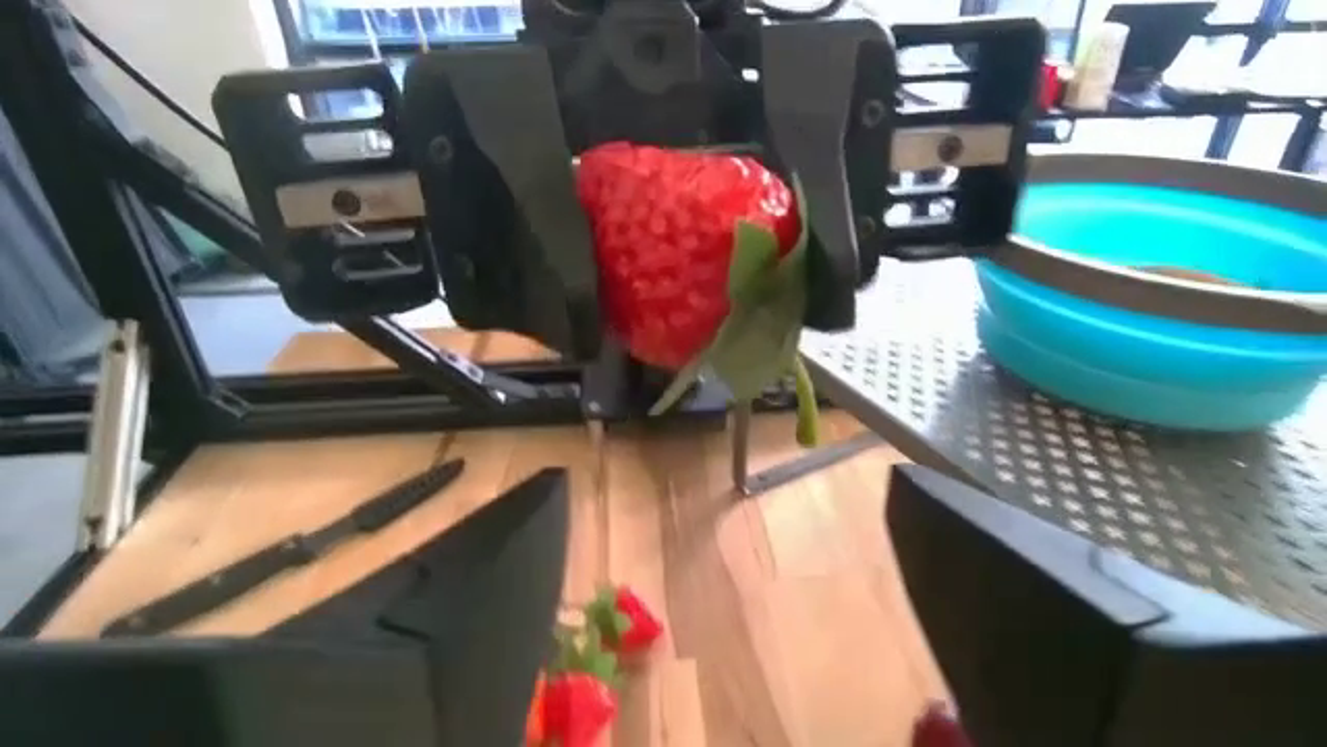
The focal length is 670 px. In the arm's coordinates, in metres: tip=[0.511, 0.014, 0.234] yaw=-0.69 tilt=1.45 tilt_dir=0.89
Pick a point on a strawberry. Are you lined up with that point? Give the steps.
Strawberry: pixel (683, 225)
Spot straight below the gripper: (741, 486)
Error right in the image ≈ -0.008 m
Error up in the image ≈ 0.003 m
Image right, in the arm's axes = (cos(yaw), sin(yaw)) = (cos(-0.69), sin(-0.69)) = (0.771, -0.637)
Image up, in the arm's axes = (-sin(yaw), cos(yaw)) = (0.637, 0.771)
Move = error right × image right + error up × image up = -0.008 × (0.771, -0.637) + 0.003 × (0.637, 0.771) = (-0.004, 0.007) m
Target = tip + move = (0.511, 0.014) + (-0.004, 0.007) = (0.507, 0.021) m
Length of the move = √((-0.004)² + 0.007²) = 0.008 m
Lined up (within 0.02 m)? 0.008 < 0.02, so yes
